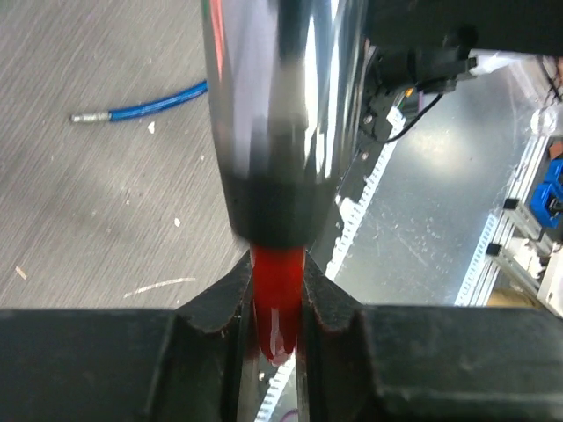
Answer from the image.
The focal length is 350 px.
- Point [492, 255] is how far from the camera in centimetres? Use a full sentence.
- Relative to the camera, point [492, 255] sits at a depth of 75.2 centimetres.
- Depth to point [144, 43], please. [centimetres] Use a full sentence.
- Point [144, 43] sits 35.4 centimetres from the camera.
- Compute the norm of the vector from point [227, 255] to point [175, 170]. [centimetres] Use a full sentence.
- The Euclidean distance from point [227, 255] to point [175, 170] measures 12.2 centimetres.
